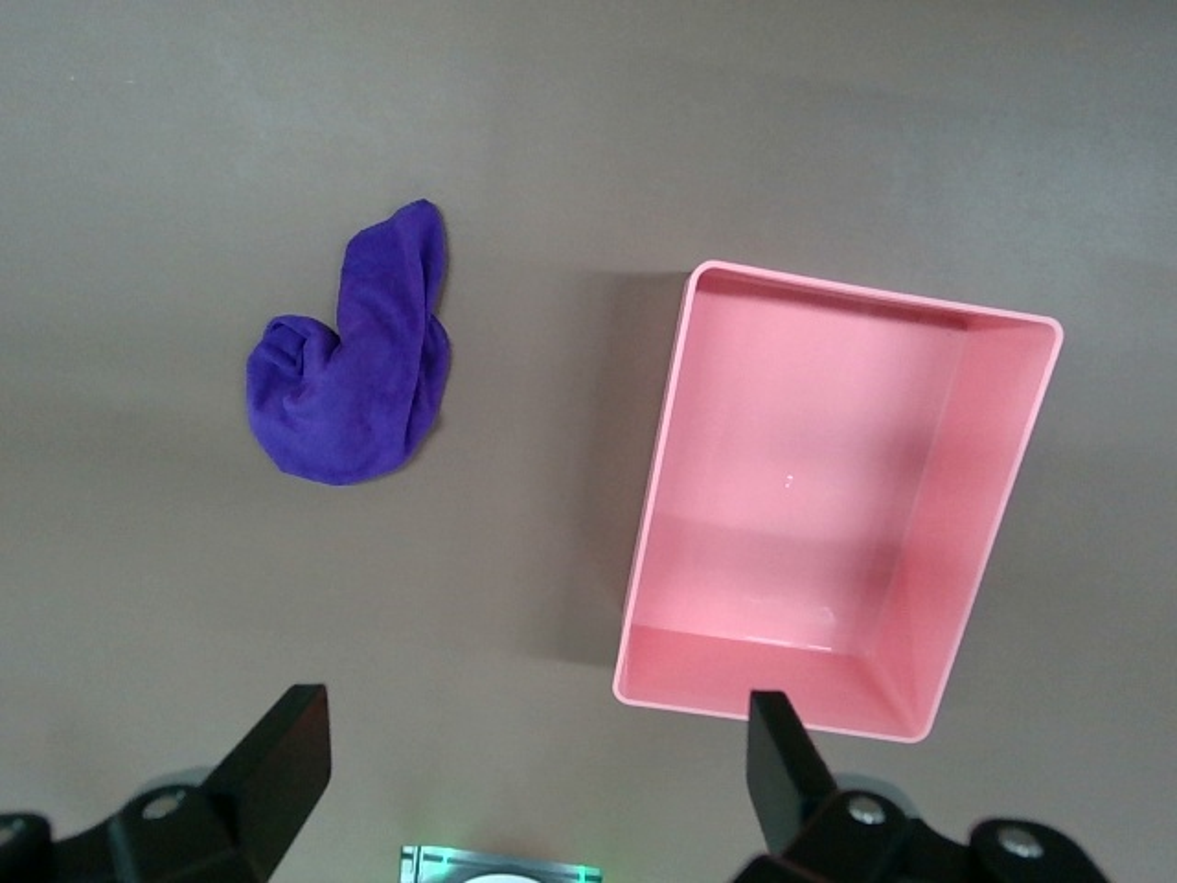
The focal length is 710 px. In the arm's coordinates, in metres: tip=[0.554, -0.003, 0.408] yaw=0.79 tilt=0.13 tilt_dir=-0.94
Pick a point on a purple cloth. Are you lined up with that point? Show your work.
Purple cloth: at (341, 405)
Going straight down, the gripper lands at: (584, 391)
Error right in the image ≈ -0.180 m
Error up in the image ≈ -0.001 m
Image right, in the arm's axes = (cos(yaw), sin(yaw)) = (cos(0.79), sin(0.79)) = (0.704, 0.710)
Image up, in the arm's axes = (-sin(yaw), cos(yaw)) = (-0.710, 0.704)
Move = error right · image right + error up · image up = -0.180 · (0.704, 0.710) + (-0.001) · (-0.710, 0.704) = (-0.126, -0.129) m
Target = tip + move = (0.554, -0.003) + (-0.126, -0.129) = (0.428, -0.132) m
Distance to move = √((-0.126)² + (-0.129)²) = 0.180 m
Lined up (within 0.02 m)? 0.180 ≥ 0.02, so no
